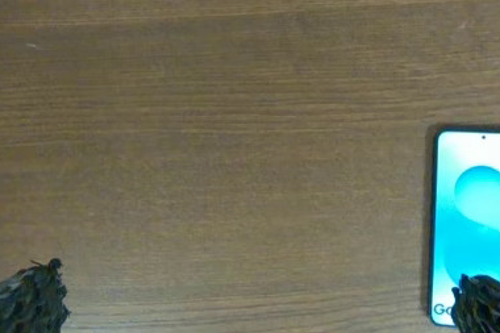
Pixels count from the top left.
Relative to the jaws, the side-to-side position of the phone near (482, 157) is 17 cm to the right.
Ignoring sideways offset, the phone near (482, 157) is ahead of the fingertips along the approach axis by 23 cm.
